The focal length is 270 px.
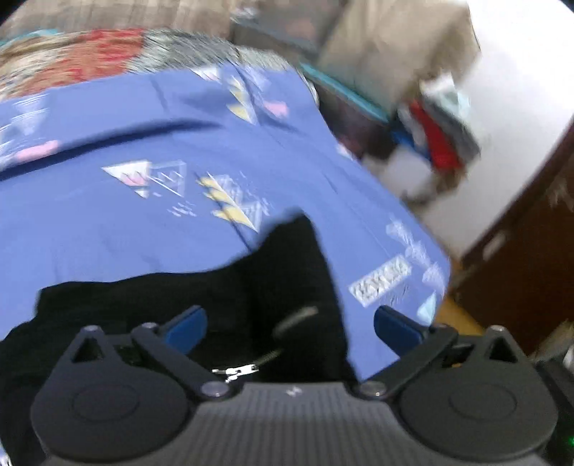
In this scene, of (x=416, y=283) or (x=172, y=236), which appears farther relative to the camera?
(x=416, y=283)

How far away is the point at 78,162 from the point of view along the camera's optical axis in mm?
335

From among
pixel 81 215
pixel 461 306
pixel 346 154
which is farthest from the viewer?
pixel 461 306

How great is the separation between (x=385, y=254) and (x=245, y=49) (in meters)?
0.792

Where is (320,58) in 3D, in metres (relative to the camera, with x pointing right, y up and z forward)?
(0.093, 0.612, 0.713)

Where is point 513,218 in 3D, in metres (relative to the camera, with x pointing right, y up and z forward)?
(1.263, 0.151, 1.132)

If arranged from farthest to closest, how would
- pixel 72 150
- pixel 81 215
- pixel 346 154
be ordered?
pixel 346 154 > pixel 72 150 > pixel 81 215

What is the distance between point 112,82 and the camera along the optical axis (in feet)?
1.255

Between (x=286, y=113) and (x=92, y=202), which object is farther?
(x=286, y=113)

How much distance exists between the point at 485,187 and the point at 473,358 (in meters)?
1.700

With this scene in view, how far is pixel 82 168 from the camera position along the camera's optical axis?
33.2cm

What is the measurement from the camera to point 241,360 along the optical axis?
0.227 meters

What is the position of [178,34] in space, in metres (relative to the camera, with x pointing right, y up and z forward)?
(-0.388, 0.722, 0.636)

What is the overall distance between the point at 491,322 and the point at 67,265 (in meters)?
1.821

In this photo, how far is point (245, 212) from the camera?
0.391m

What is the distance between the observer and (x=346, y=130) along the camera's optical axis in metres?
0.732

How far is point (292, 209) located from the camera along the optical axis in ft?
1.429

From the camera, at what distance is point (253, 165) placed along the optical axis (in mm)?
487

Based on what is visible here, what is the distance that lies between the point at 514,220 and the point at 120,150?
1.727 m

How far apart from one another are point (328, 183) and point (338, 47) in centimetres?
50.8

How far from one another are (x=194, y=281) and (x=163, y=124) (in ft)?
1.196

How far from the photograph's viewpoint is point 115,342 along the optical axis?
7.7 centimetres
